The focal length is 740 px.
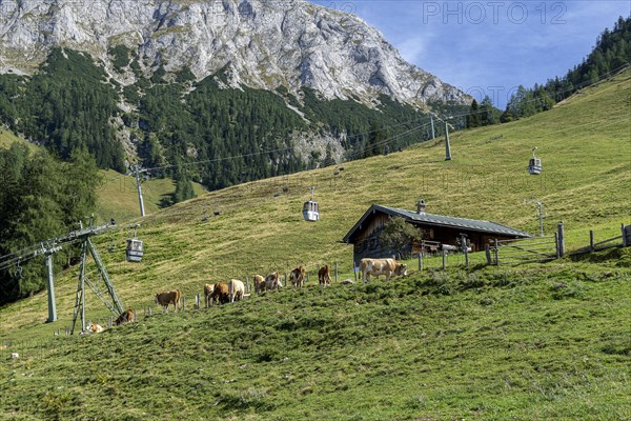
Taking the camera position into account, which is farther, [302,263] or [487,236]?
[302,263]

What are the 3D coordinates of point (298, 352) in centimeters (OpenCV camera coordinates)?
(-79, 646, 3369)

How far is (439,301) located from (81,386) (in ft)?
57.5

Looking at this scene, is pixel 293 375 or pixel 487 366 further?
pixel 293 375

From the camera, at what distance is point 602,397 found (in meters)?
19.9

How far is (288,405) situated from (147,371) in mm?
11226

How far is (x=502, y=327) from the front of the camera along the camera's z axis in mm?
29688

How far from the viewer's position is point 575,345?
2545 centimetres

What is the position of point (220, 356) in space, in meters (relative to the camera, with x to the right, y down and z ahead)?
(-4.55, 6.97, 35.25)

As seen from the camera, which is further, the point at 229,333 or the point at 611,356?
the point at 229,333

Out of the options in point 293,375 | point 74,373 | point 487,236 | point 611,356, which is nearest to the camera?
point 611,356

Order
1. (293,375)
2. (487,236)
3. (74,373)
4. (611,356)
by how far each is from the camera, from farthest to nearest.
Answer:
1. (487,236)
2. (74,373)
3. (293,375)
4. (611,356)

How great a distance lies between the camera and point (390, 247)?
2242 inches

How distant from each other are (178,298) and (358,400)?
2901 centimetres

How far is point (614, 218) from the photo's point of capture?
66.1 m

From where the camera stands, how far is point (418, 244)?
55.3 metres

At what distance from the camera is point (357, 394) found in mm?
25766

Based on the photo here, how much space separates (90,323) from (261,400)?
32.5 meters

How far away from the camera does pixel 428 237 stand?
56469 millimetres

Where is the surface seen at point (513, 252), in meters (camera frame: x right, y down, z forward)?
(12.04, 2.52, 44.78)

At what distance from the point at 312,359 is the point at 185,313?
17544mm

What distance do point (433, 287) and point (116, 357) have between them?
17121mm

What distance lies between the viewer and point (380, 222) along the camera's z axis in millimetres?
58656
